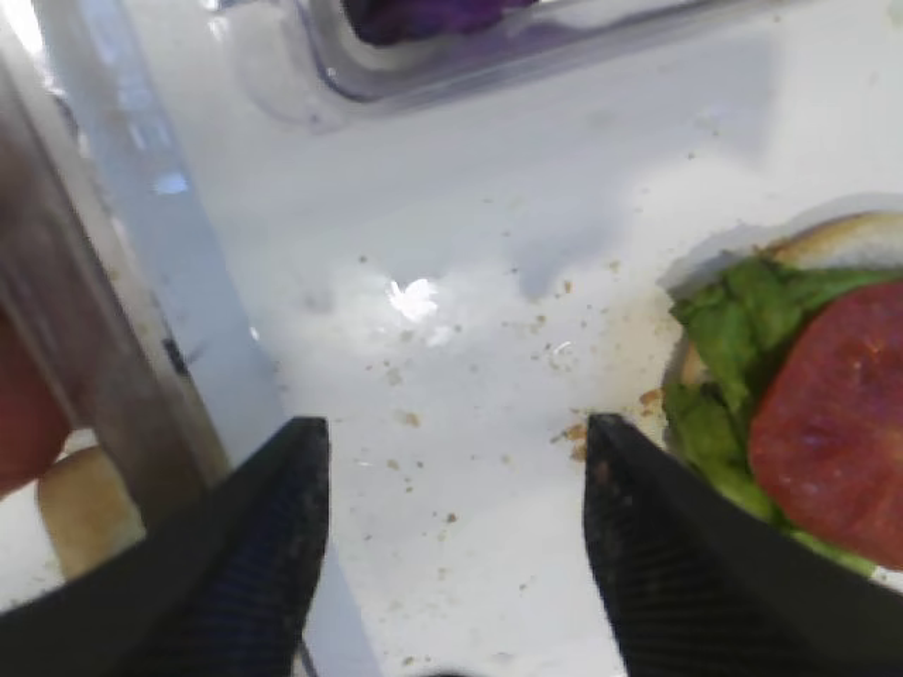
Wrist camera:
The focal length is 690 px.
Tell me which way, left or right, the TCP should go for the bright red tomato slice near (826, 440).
Right.
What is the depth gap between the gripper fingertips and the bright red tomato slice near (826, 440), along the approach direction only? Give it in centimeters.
Approx. 3.3 centimeters.
